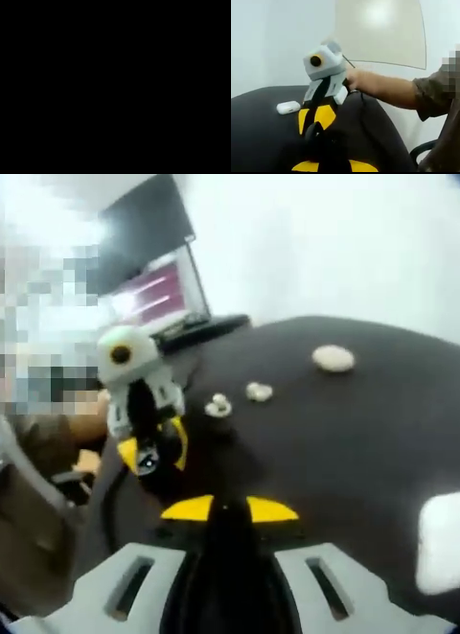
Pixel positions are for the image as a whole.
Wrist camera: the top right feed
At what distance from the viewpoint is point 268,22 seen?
0.618 m

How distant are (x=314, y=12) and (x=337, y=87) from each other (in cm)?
65.1

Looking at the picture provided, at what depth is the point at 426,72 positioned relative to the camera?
66.4 centimetres

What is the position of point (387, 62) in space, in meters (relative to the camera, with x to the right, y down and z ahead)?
(0.248, -0.147, 0.666)

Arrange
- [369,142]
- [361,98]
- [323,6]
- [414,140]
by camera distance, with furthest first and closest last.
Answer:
[414,140]
[323,6]
[361,98]
[369,142]

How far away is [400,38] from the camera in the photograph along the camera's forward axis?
0.641 meters

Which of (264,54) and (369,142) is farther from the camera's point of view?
(264,54)

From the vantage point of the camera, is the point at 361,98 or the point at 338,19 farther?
the point at 338,19

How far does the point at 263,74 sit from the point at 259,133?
66.1 cm

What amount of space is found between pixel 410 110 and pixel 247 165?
0.829 metres

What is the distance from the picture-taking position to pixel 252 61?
552mm

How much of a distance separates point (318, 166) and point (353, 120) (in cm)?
15.7

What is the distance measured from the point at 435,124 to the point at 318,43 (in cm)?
101.5

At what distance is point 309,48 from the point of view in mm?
657

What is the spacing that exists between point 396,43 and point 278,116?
2.320 feet

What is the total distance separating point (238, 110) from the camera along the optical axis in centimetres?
24.7

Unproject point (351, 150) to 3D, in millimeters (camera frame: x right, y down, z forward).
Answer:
(9, 84, 140)

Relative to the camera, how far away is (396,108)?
69.0 cm

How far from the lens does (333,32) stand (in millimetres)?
645

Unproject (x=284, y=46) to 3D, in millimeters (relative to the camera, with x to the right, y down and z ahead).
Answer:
(-374, -265, 653)

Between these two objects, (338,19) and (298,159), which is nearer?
(298,159)

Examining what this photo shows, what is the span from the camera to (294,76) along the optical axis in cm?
67.9

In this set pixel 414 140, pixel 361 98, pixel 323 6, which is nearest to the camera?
pixel 361 98
